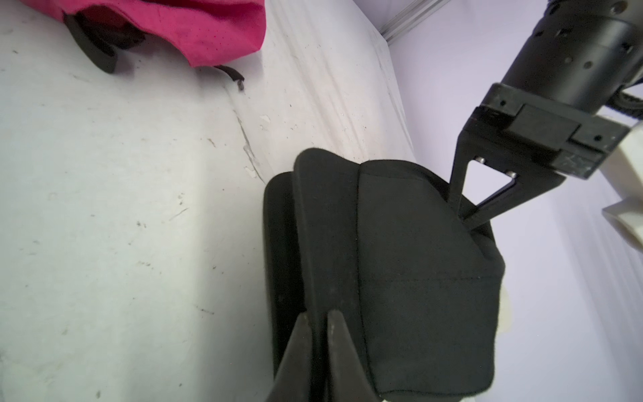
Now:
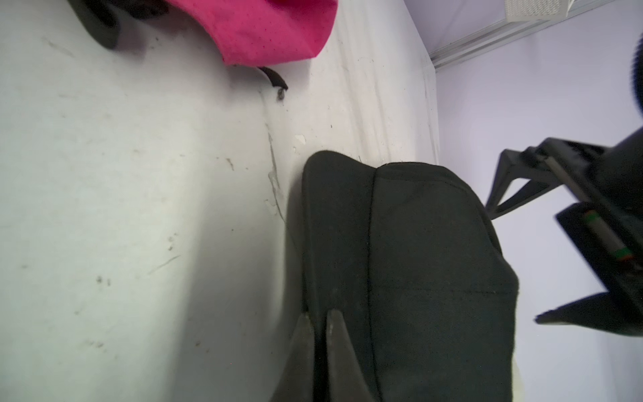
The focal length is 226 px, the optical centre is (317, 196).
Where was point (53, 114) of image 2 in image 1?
[86, 121]
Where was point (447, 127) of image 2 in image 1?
[408, 92]
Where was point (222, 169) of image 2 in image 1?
[206, 146]
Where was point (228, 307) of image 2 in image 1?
[231, 243]
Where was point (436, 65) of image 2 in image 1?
[387, 38]
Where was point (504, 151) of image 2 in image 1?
moved
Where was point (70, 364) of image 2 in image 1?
[133, 275]
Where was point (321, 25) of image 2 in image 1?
[257, 25]
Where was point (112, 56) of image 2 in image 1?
[113, 78]
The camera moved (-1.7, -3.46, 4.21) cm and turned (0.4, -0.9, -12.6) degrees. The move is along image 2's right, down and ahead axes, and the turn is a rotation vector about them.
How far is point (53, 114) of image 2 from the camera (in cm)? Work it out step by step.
Match in image 1: (86, 121)
Lens distortion: small
Without the rotation = (86, 121) rotated by (-0.4, 0.9, 12.6) degrees = (115, 77)
Disparity in x = 115 − 53 = 62 px
Pixels from centre = 115 − 317 = -202 px
Depth = (focal length × move right − pixels from centre × move ahead) / disparity = (226 × (-1.7) − (-202) × 4.21) / 62 = (-384.2 − (-850.42)) / 62 = 466.22 / 62 = 7.5 cm
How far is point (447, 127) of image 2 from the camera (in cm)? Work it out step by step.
Match in image 1: (408, 92)
Lens distortion: small, but non-square pixels can throw off triangulation
Depth by eye ≈ 53.5 cm
